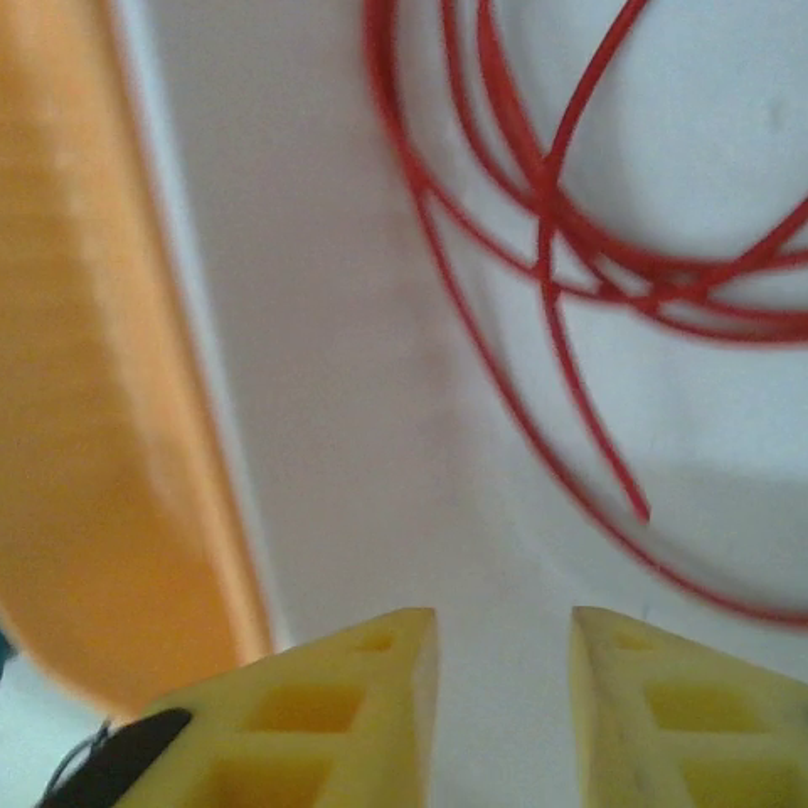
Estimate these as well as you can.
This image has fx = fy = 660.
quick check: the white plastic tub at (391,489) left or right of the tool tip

left

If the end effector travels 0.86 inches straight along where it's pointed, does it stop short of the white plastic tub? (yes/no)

yes

